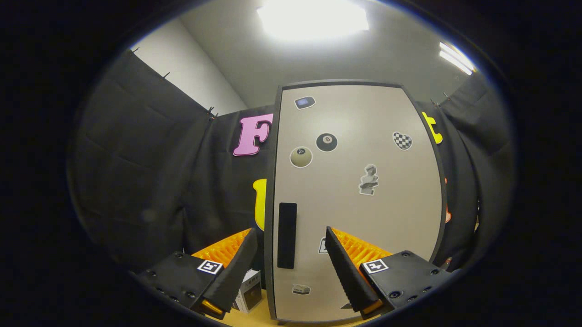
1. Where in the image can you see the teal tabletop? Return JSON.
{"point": null}
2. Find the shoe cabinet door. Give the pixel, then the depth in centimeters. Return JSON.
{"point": [363, 213], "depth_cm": 22.9}
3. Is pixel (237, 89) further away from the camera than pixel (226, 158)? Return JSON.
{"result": true}
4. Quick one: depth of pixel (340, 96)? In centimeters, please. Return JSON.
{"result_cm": 32.6}
